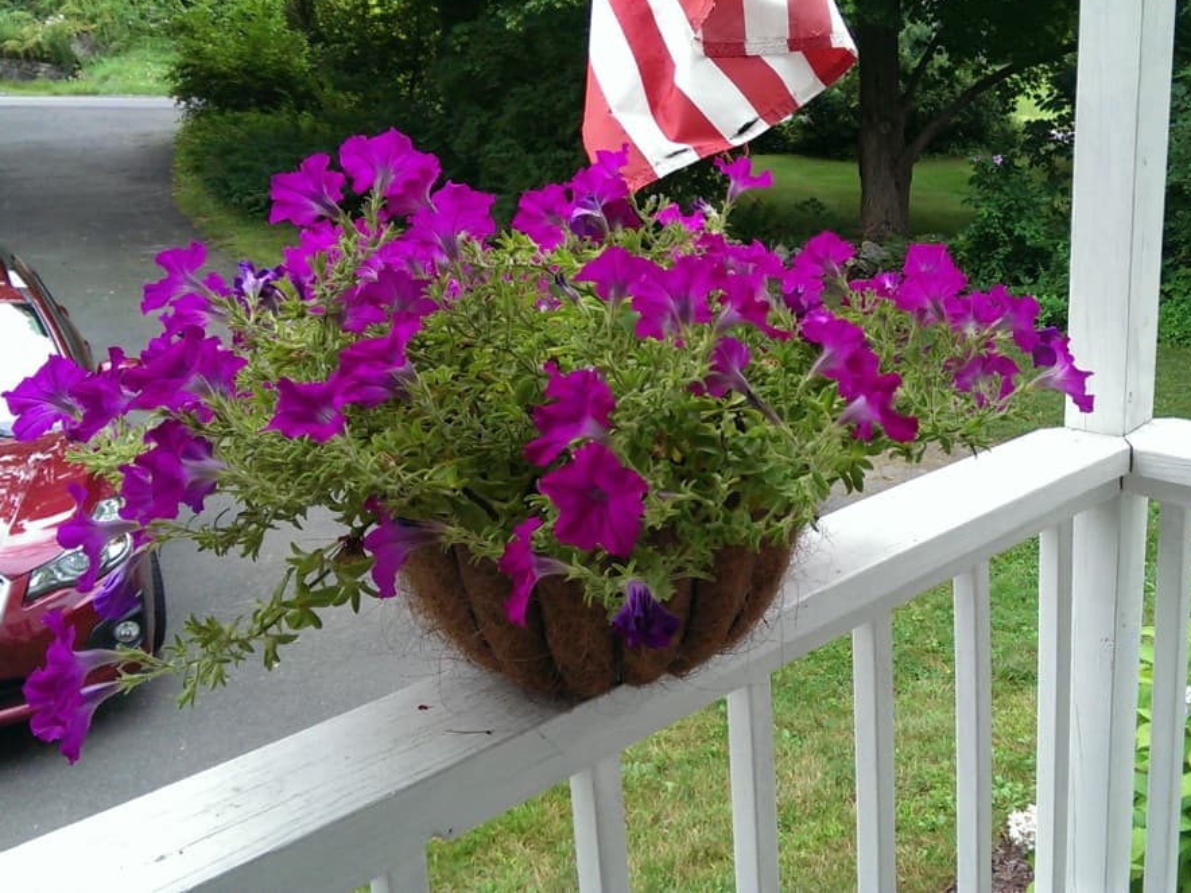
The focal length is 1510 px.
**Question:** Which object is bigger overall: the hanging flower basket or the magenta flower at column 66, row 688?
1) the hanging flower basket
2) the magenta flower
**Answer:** 1

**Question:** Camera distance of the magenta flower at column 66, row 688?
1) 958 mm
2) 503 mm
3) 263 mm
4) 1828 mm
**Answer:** 1

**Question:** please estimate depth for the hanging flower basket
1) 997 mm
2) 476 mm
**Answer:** 1

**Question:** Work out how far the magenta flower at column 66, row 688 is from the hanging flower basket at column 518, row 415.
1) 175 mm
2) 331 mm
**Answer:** 2

